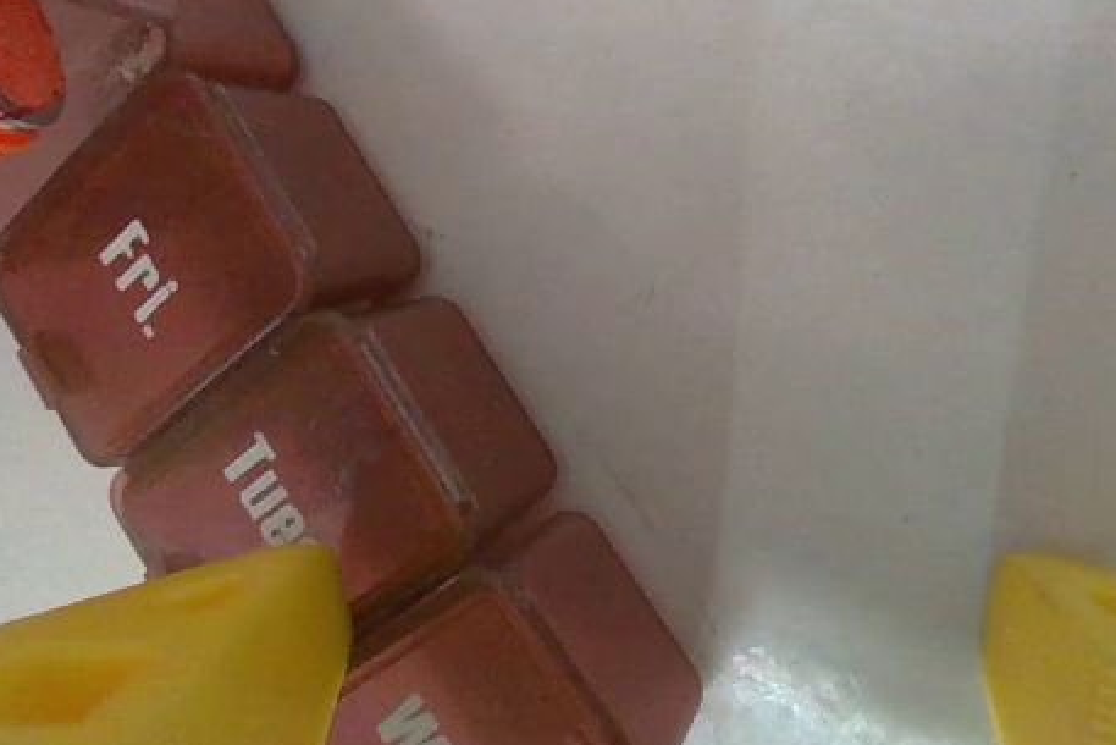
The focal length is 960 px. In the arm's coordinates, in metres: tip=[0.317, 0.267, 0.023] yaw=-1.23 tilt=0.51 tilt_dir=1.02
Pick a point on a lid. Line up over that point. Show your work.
Lid: at (157, 255)
Where the gripper would land: (695, 557)
Error right in the picture ≈ -0.049 m
Error up in the picture ≈ 0.032 m
Picture right, in the arm's axes = (cos(yaw), sin(yaw)) = (cos(-1.23), sin(-1.23)) = (0.334, -0.942)
Picture up, in the arm's axes = (-sin(yaw), cos(yaw)) = (0.942, 0.334)
Move = error right × picture right + error up × picture up = -0.049 × (0.334, -0.942) + 0.032 × (0.942, 0.334) = (0.014, 0.057) m
Goal = tip + move = (0.317, 0.267) + (0.014, 0.057) = (0.331, 0.324) m
Distance to move = √(0.014² + 0.057²) = 0.059 m
Lined up to begin with (within 0.02 m)? 0.059 ≥ 0.02, so no
